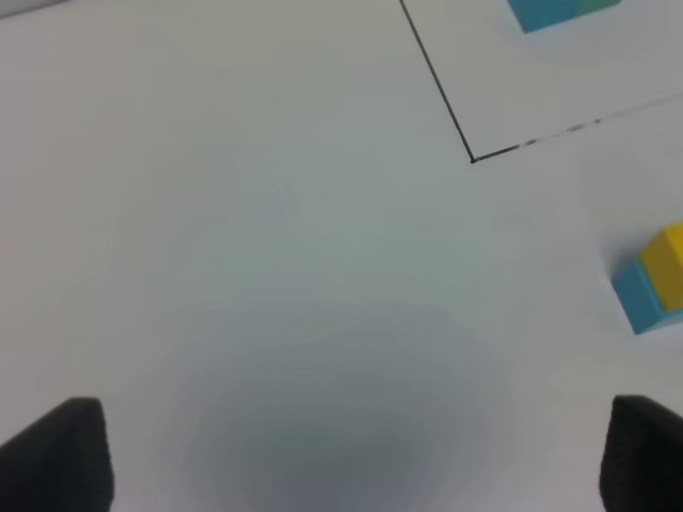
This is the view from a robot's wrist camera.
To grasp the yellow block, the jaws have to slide right.
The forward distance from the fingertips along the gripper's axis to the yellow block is 239mm.
